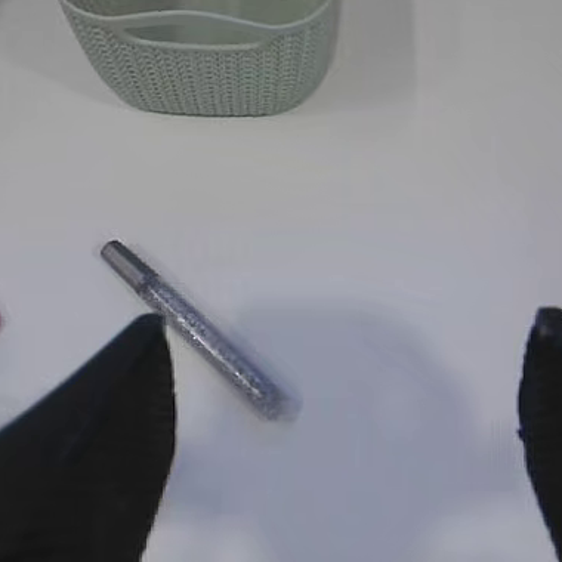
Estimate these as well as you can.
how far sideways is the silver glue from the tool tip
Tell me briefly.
Just about 7.2 centimeters left.
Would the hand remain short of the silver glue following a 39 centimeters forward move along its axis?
No.
